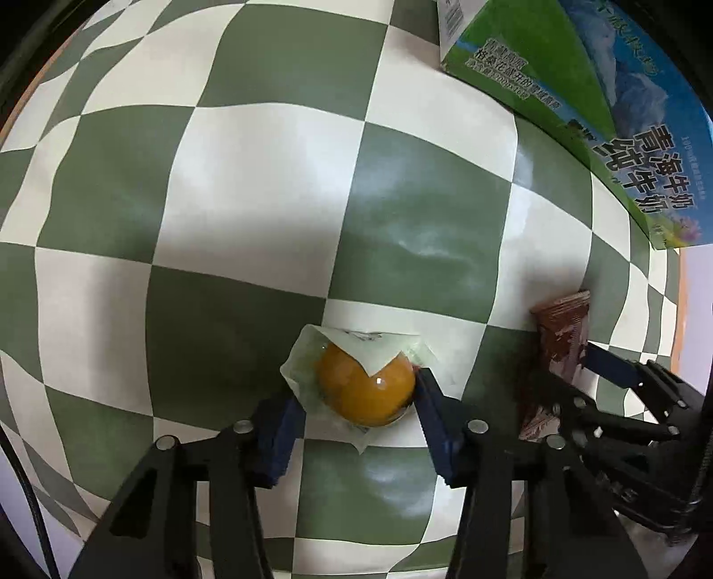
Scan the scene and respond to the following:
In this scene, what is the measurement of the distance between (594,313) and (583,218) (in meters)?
0.073

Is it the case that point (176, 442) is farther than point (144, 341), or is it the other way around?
point (144, 341)

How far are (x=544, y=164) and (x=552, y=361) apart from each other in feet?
0.407

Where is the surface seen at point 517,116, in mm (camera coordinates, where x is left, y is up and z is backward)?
(-95, 117, -126)

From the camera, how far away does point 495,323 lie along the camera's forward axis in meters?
0.142

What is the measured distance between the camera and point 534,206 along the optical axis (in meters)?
0.139

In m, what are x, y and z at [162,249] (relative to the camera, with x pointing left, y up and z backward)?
(0.092, 0.024, -0.099)

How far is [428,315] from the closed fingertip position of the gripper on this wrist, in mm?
42

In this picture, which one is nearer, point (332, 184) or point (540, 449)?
point (540, 449)

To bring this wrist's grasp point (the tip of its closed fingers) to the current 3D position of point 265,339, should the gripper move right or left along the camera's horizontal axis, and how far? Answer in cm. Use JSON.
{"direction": "left", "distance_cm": 4.4}

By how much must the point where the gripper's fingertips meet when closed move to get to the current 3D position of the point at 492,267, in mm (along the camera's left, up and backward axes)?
(-68, 53, -7)

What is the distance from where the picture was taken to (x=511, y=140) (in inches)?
4.98

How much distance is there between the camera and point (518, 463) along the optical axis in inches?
2.51

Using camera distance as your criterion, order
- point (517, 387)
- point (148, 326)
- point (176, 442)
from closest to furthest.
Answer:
point (176, 442) → point (148, 326) → point (517, 387)

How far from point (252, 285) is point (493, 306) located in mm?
123

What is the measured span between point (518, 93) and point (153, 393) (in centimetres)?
26.0

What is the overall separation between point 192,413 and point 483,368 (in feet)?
0.522

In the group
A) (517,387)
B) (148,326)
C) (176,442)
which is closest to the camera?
(176,442)

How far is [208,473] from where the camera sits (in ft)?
0.206

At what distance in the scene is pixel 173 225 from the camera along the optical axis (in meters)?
0.099

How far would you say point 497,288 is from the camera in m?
0.140

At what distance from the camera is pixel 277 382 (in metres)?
0.120

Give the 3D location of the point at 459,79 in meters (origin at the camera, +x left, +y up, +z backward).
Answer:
(-0.055, 0.129, -0.115)

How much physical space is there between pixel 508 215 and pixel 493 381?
0.097 m

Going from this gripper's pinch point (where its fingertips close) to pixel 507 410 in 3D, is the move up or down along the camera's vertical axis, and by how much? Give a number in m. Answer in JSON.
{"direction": "down", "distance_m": 0.034}

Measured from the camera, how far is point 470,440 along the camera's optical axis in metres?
0.075

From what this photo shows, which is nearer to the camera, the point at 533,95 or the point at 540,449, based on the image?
the point at 540,449
